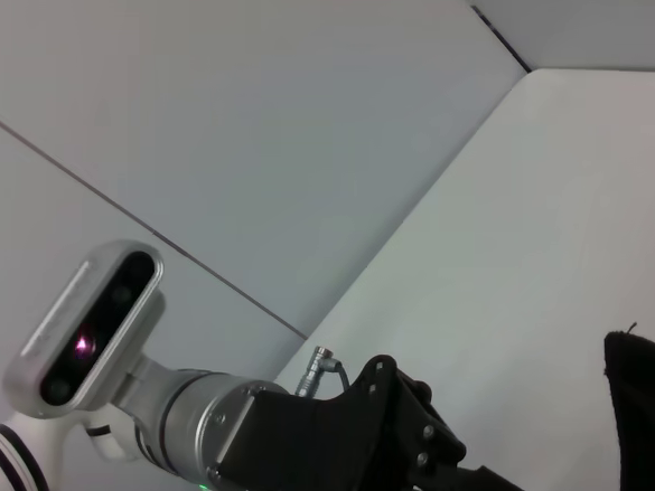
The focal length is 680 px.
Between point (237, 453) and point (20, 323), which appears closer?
point (237, 453)

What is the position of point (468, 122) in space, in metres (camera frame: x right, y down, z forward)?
(0.156, -0.136, 0.749)

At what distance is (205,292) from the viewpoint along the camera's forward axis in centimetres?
69.1

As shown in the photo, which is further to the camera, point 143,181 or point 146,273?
point 143,181

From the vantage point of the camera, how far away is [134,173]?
0.631 metres

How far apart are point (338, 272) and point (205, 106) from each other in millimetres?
224

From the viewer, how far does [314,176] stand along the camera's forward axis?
69.7 centimetres

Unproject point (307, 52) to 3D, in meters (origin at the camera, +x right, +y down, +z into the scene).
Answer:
(-0.019, -0.189, 0.665)

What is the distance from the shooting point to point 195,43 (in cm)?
62.5

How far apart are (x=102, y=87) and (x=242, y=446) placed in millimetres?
461

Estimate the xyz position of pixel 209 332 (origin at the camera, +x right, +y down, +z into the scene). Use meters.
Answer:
(-0.122, 0.091, 0.705)

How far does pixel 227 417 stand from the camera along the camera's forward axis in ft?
0.763

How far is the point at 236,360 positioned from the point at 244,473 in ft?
1.675

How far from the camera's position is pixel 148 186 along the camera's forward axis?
63.8 centimetres

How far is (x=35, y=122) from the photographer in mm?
592

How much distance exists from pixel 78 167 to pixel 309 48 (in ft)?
0.797

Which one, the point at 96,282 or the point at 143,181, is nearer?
the point at 96,282

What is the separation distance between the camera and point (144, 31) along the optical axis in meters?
0.607

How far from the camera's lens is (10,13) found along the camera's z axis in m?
0.567

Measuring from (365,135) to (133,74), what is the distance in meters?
0.235

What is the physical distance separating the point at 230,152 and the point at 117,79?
0.119 m
